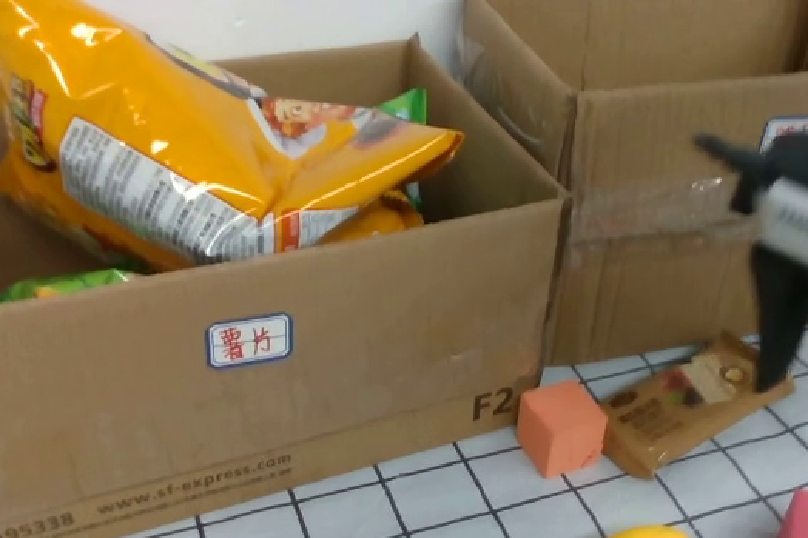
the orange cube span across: 50 mm
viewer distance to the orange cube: 506 mm
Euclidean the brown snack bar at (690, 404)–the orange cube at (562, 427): 93 mm
